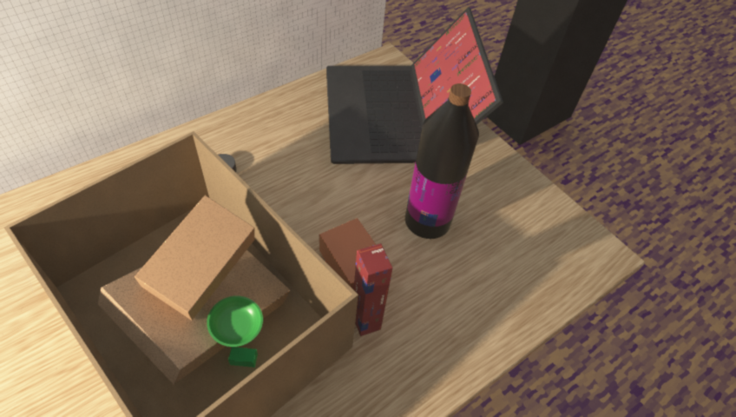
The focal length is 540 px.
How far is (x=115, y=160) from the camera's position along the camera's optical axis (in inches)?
41.50

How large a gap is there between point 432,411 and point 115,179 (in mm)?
593

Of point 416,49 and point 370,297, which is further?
point 416,49

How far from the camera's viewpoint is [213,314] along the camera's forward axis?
750 millimetres

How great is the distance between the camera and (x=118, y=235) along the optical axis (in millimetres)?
901

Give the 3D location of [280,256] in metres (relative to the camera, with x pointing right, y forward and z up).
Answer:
(-0.140, 0.865, -0.078)

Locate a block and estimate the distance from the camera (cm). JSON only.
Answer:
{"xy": [243, 357], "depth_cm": 80.2}

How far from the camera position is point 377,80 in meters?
1.237

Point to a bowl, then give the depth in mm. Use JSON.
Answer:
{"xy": [234, 321], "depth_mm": 761}

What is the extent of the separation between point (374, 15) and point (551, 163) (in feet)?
3.657

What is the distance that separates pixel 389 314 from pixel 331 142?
15.47 inches

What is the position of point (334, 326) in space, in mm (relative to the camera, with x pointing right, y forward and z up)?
(-45, 727, -159)

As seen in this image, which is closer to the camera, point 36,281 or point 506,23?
point 36,281

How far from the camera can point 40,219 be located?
0.771 metres

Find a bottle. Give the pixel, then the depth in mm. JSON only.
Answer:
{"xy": [442, 165], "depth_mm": 832}

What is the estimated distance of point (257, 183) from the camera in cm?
104.1

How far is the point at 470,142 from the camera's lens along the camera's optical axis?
808 millimetres

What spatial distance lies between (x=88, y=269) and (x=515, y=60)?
162.5cm

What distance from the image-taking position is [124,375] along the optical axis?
0.795 meters

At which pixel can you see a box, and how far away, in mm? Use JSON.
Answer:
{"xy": [196, 257], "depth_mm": 727}

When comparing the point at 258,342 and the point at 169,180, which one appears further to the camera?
the point at 169,180
